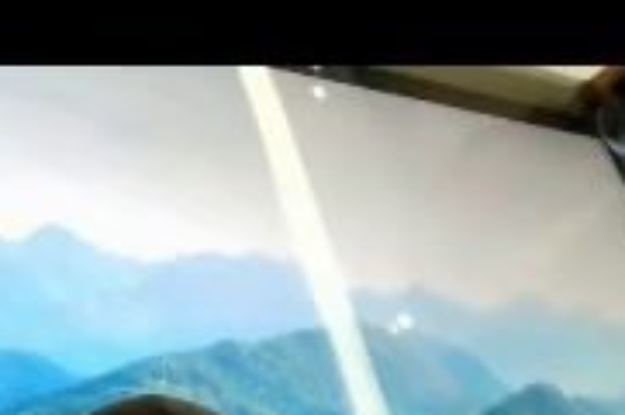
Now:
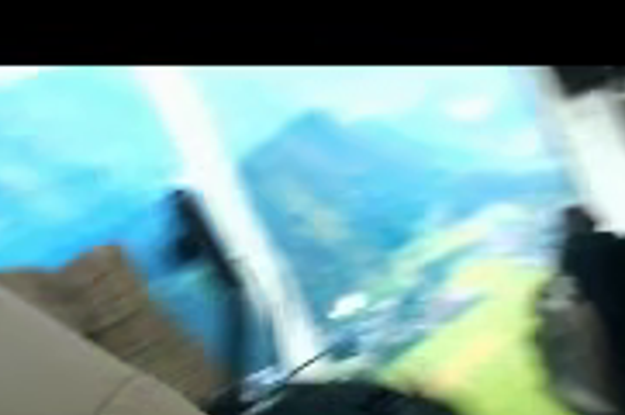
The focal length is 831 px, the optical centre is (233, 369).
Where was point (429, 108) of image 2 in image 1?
[614, 406]
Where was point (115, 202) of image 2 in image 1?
out of view
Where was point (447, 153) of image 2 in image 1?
out of view
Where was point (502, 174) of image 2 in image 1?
out of view
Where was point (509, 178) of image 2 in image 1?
out of view
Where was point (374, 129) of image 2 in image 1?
out of view
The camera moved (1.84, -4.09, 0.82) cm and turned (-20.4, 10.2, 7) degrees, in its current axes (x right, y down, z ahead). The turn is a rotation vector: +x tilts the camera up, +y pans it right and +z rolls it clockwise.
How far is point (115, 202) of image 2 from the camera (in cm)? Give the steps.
Match in image 1: out of view, so can't triangulate
Estimated depth ≈ 62.0 cm
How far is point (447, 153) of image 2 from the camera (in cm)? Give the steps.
Match in image 1: out of view, so can't triangulate
Estimated depth ≈ 83.8 cm
